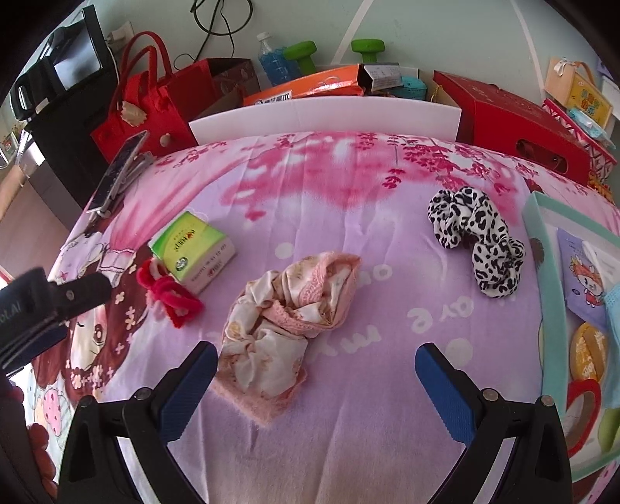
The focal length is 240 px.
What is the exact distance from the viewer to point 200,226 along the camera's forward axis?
0.165m

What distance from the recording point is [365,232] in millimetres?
170

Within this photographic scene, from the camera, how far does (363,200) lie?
0.610ft

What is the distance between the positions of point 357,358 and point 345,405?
1.07 inches

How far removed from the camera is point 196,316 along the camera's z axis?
149 mm

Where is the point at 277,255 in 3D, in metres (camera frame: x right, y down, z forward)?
(-0.026, -0.013, 0.169)

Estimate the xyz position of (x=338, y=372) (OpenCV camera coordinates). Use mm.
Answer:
(13, 54, 122)

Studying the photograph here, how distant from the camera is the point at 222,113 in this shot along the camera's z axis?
0.924ft

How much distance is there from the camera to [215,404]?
4.60 inches

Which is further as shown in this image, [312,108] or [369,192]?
[312,108]

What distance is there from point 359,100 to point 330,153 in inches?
4.01

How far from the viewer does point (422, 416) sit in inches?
3.97

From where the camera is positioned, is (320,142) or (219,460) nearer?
(219,460)

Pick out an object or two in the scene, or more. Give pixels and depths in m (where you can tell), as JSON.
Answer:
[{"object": "teal-rimmed tray", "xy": [550, 295]}, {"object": "white foam board", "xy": [322, 116], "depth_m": 0.268}, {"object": "green tissue pack", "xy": [194, 248], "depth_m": 0.152}, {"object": "black-and-white spotted cloth", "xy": [479, 240], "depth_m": 0.125}]

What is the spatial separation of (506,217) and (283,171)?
218 millimetres

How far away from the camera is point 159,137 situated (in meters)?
0.329

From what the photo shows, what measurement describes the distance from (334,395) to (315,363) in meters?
0.021
